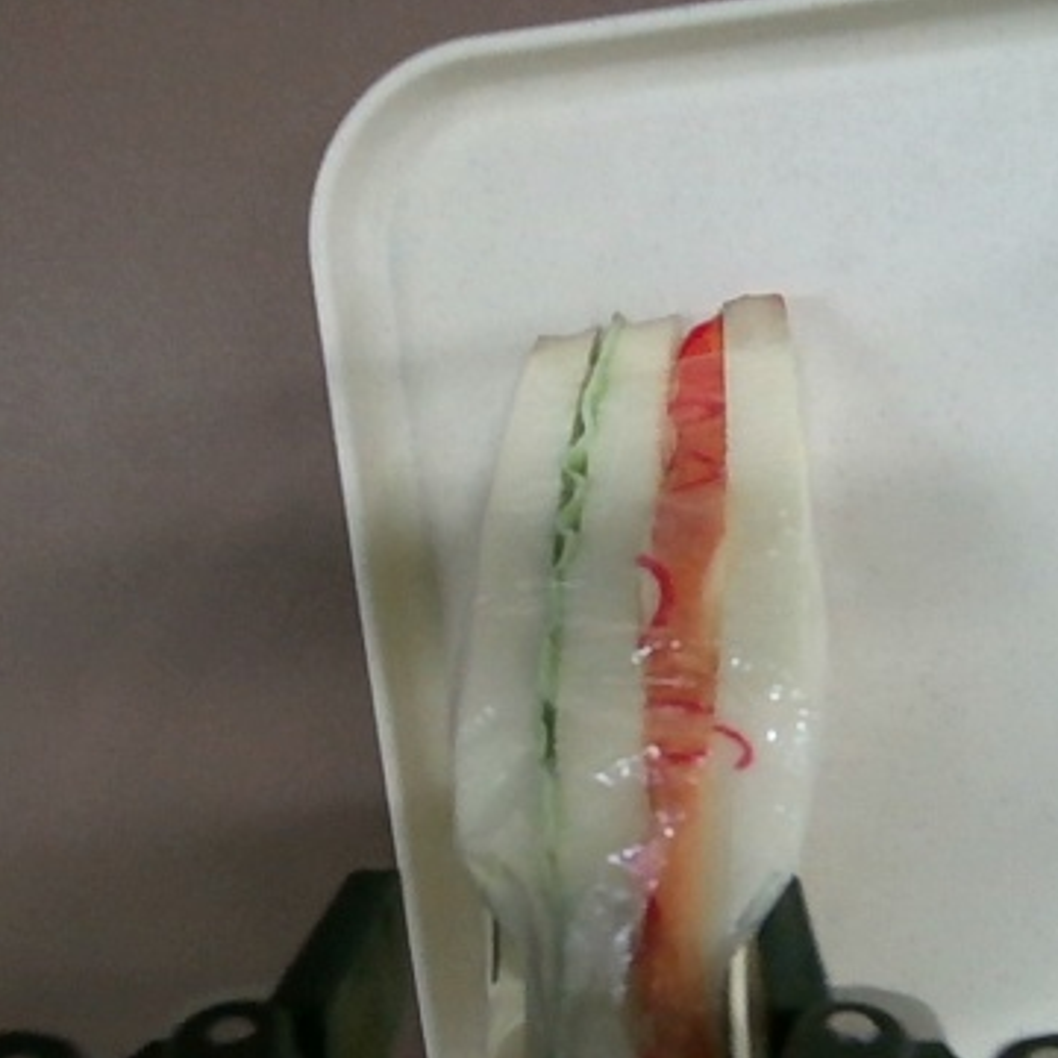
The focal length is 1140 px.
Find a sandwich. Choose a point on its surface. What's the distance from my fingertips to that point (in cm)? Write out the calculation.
Where the fingertips would meet: pixel (578, 924), depth ≈ 16.3 cm
Sandwich: pixel (642, 724), depth ≈ 14.6 cm
Ahead = object depth - fingertip depth = 14.6 - 16.3 = -1.7 cm
Right of the fingertips ≈ 0.9 cm
Down from the fingertips ≈ -3.1 cm
Total distance = √(ahead² + right² + down²) = √((-1.7)² + 0.9² + (-3.1)²) = 3.6 cm
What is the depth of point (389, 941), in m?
0.15
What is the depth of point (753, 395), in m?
0.19
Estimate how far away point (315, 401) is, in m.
0.22
